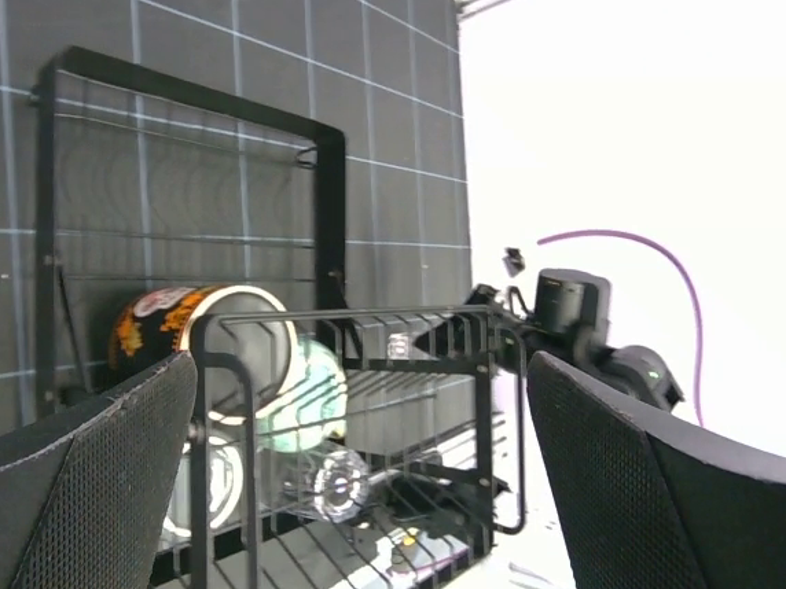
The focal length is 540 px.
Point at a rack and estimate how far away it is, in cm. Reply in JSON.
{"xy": [173, 180], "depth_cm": 50.5}
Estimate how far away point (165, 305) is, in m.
0.397
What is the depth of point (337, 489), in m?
0.501
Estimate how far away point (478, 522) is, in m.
0.454
